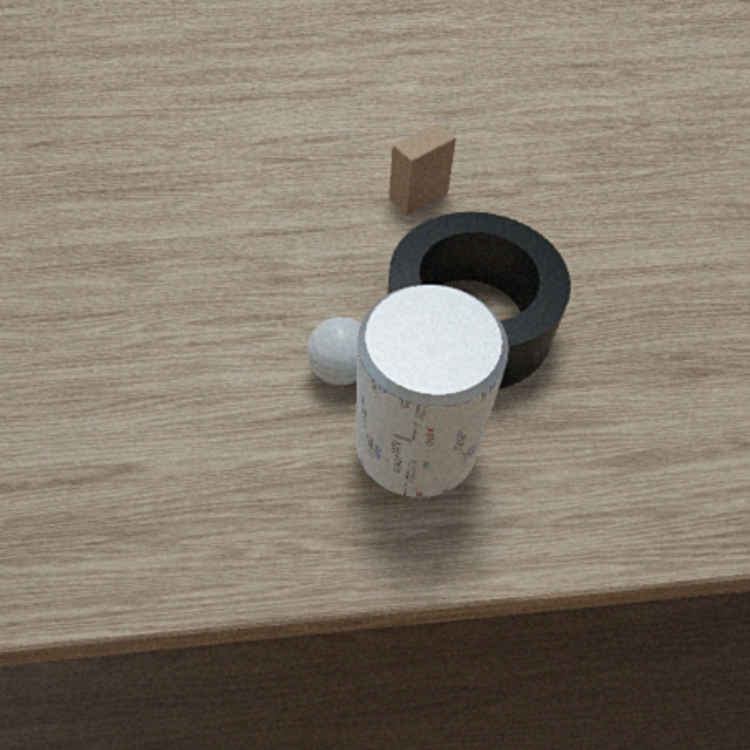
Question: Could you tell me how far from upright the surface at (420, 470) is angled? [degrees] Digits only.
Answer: 0

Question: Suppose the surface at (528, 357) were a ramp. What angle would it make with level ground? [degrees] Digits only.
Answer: 89

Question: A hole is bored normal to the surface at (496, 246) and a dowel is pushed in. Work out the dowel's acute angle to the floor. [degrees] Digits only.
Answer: 1

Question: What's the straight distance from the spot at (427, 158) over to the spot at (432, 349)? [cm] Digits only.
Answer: 23

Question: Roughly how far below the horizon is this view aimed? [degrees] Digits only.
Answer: 56

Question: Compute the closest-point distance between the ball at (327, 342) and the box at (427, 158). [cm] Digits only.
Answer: 13

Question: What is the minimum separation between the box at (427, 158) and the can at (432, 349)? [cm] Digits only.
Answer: 16

